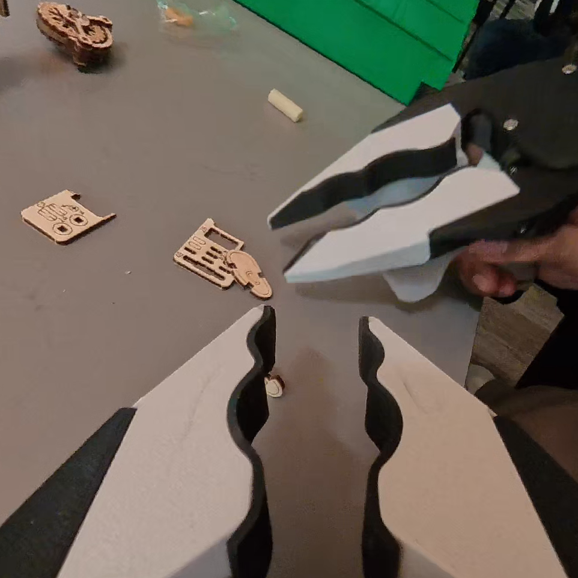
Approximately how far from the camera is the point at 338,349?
0.757 feet

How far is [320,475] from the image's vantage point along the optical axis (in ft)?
0.594

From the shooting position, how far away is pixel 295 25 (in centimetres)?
46.0

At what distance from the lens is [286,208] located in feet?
0.789

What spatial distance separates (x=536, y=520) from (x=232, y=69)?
0.377 meters

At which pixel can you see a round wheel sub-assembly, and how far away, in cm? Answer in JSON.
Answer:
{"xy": [76, 29], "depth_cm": 30.5}

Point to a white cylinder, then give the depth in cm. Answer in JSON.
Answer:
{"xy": [286, 106], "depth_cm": 36.2}

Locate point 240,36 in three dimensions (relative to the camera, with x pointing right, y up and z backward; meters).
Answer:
(-0.035, 0.196, -0.426)

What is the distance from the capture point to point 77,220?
22.6cm

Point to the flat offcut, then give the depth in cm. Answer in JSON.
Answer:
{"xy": [64, 217], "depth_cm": 22.5}

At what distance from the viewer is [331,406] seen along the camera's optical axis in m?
0.206

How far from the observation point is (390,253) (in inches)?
8.08

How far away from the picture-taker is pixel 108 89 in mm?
308

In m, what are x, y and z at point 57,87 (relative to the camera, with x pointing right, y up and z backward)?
(-0.122, 0.105, -0.292)

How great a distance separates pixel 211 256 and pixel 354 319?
77 millimetres

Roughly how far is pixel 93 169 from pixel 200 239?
0.064 meters

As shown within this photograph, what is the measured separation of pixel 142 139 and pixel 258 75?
0.142 meters
